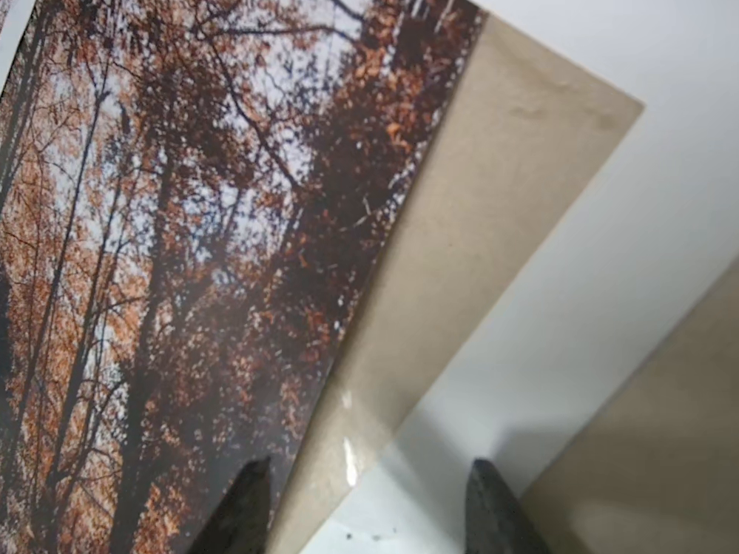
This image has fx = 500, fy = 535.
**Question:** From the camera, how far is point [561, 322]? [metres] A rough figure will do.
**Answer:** Around 0.10 metres.

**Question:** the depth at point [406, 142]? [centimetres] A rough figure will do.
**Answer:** Around 11 centimetres.

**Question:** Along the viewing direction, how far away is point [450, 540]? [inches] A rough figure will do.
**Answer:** Around 4 inches.

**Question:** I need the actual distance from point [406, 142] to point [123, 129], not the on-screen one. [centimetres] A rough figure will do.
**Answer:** Around 12 centimetres.

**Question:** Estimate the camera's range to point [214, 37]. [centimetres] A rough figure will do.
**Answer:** Around 15 centimetres.

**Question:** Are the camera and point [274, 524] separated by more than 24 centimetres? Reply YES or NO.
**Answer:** NO.

